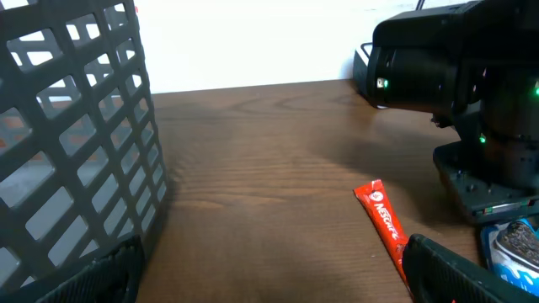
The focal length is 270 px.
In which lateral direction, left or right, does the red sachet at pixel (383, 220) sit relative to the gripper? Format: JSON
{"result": "right"}
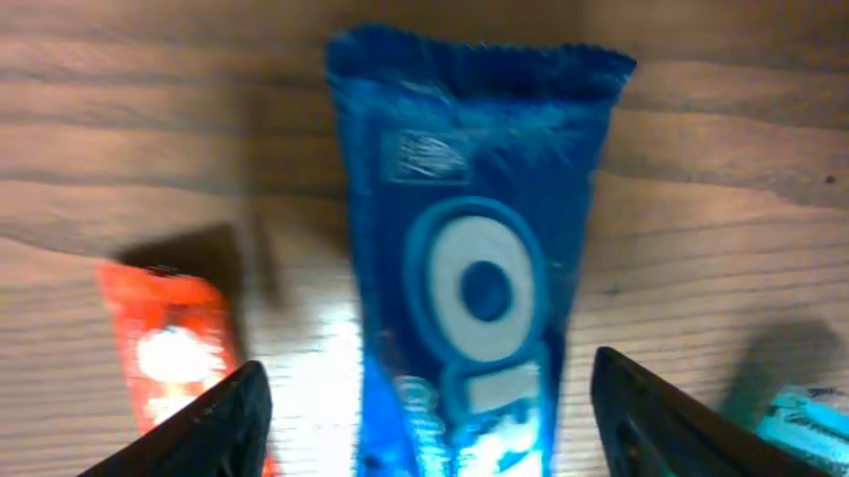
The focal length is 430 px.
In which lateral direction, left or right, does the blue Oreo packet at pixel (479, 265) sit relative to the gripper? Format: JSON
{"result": "right"}
